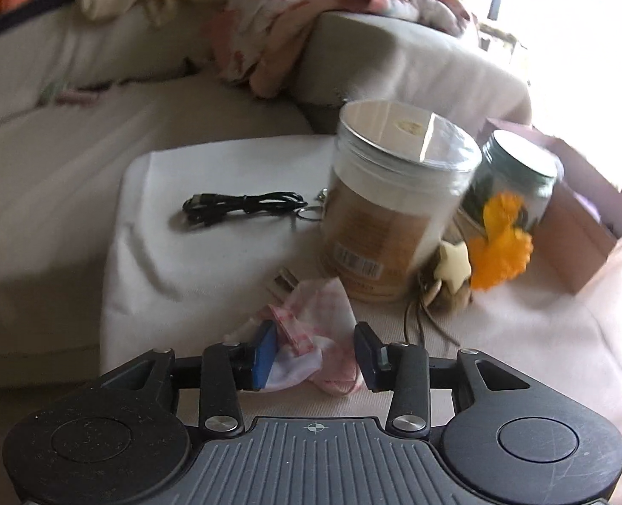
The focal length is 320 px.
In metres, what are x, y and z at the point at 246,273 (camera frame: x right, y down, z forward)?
(-0.041, 0.014, 0.199)

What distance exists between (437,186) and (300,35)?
1.548 feet

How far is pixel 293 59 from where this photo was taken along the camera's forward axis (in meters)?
0.49

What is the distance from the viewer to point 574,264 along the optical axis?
219mm

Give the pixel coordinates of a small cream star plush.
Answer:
(454, 265)

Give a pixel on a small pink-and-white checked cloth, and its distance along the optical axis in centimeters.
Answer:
[314,335], 14.4 centimeters

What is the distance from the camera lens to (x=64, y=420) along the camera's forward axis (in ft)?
0.16

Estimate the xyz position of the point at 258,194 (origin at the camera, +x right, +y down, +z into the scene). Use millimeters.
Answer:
(-42, -48, 254)

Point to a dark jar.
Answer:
[514,182]

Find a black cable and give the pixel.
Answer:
(241, 208)

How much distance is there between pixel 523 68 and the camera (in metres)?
1.54

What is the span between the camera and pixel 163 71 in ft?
2.15

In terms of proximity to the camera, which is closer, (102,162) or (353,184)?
(353,184)

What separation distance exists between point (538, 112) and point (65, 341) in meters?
2.69

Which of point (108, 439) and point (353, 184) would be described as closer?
point (108, 439)

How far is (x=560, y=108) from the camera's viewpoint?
156.7 cm

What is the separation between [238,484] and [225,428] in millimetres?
17

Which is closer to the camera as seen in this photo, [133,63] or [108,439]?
[108,439]

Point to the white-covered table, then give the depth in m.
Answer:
(195,263), 0.199 m

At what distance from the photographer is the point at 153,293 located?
0.18 meters

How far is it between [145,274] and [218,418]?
0.501ft

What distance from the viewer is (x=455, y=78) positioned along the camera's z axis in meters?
0.31

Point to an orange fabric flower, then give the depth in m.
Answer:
(501,242), 0.188 m
